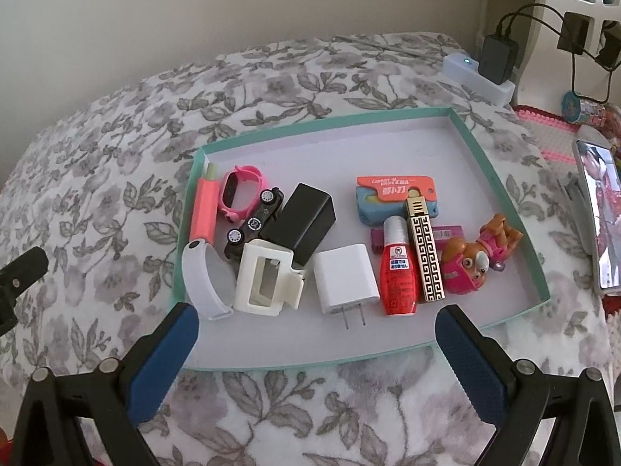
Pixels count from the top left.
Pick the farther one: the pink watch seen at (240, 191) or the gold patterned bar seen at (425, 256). The pink watch
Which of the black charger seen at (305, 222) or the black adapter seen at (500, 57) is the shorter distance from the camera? The black charger
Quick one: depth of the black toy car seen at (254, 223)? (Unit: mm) 226 millimetres
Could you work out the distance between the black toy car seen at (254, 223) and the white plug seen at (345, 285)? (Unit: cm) 8.8 centimetres
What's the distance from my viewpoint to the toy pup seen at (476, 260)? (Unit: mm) 178 millimetres
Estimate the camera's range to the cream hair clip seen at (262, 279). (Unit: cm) 19.7 centimetres
